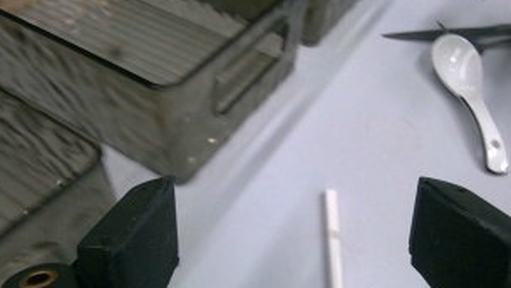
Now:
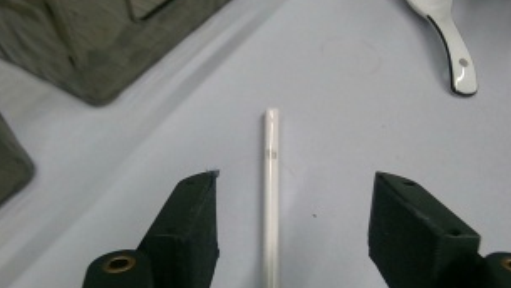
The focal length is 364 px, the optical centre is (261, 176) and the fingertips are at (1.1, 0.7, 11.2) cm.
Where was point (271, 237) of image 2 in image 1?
out of view
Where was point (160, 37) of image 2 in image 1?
[231, 123]
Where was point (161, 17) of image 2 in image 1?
[235, 109]
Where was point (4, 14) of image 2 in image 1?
[112, 113]
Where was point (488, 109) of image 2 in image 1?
out of view
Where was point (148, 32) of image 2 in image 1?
[225, 122]
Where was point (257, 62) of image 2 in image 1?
[312, 142]
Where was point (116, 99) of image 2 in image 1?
[193, 178]
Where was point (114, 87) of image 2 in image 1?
[194, 168]
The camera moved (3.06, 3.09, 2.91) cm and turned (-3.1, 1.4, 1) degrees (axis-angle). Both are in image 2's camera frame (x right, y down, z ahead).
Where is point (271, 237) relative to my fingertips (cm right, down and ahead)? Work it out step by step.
Match in image 1: out of view, so can't triangulate
Depth by eye ≈ 15.6 cm
Right of the camera = (x - centre x) * depth / focal length = (271 - 261) * 15.6 / 364 = 0.4 cm
Down from the camera = (y - centre y) * depth / focal length = (237 - 176) * 15.6 / 364 = 2.6 cm
Offset = (right, down, depth) - fingertips = (0.4, 2.6, 15.6) - (1.1, 0.7, 11.2) = (-0.7, 1.9, 4.4) cm
Between the fingers? no
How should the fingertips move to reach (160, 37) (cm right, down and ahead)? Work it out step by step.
Match in image 1: (231, 123)
Lens distortion: small
Without the rotation = (231, 123) rotated by (3.1, -1.4, -1) degrees = (221, 103)
Shift in y = 103 - 37 = 66 px
Pixels from centre = 103 - 176 = -73 px
Depth = (focal length * move down - pixels from centre * move ahead) / shift = (364 * 3.09 - (-73) * 2.91) / 66 = (1124.76 - (-212.43)) / 66 = 1337.19 / 66 = 20.3 cm
Right of the camera = (x - centre x) * depth / focal length = (160 - 261) * 20.3 / 364 = -5.6 cm
Down from the camera = (y - centre y) * depth / focal length = (37 - 176) * 20.3 / 364 = -7.8 cm
Offset = (right, down, depth) - fingertips = (-5.6, -7.8, 20.3) - (1.1, 0.7, 11.2) = (-6.7, -8.5, 9.1) cm
Between the fingers? no
